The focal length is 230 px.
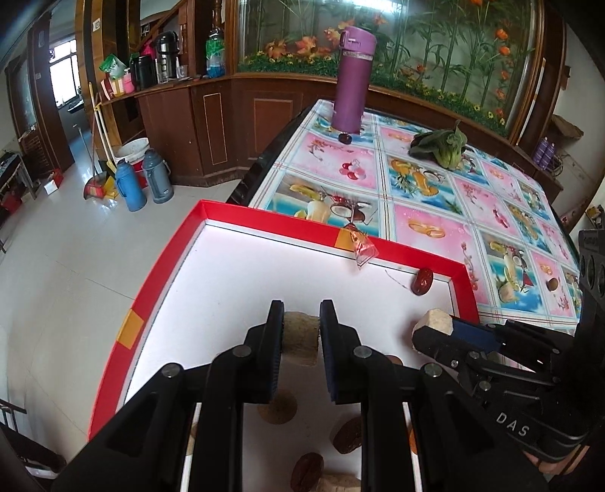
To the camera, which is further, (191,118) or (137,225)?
(137,225)

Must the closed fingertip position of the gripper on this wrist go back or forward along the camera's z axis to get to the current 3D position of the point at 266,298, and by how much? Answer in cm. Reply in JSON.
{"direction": "forward", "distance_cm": 4.0}

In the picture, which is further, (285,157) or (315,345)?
(285,157)

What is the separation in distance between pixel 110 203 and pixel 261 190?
71.23 inches

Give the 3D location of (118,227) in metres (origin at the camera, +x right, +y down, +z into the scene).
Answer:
(-1.190, -0.147, 1.185)

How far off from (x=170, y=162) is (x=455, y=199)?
5.201ft

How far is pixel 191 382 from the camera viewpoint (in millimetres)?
66

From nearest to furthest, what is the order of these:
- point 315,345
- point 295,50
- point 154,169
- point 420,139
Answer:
point 315,345, point 420,139, point 295,50, point 154,169

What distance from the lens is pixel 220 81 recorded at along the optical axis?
98.2 cm

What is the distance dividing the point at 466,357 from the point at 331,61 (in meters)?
1.348

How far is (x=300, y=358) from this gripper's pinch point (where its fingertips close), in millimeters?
32

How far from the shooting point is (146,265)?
1034 mm

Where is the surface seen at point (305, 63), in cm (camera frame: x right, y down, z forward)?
(3.1, -98.3, 94.3)

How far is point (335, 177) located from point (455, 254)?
0.609 ft

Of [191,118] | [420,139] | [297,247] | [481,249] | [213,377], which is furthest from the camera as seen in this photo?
[191,118]

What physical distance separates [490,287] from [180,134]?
1.526 meters

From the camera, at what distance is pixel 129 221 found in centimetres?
121.7

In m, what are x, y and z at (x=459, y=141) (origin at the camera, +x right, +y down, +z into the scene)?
(0.304, -0.206, 0.330)

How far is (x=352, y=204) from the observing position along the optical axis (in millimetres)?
271

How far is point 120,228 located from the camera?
117.9 centimetres

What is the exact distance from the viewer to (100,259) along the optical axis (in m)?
1.014

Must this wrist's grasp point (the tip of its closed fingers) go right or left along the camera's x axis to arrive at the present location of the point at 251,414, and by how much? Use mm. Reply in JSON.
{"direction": "left", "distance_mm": 30}

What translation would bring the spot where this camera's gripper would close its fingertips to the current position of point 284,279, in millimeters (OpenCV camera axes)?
(-12, -11, 54)

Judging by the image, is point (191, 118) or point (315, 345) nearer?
point (315, 345)

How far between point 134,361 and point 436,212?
367mm

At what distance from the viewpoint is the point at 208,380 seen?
6.1cm

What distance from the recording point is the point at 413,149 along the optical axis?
14.59 inches
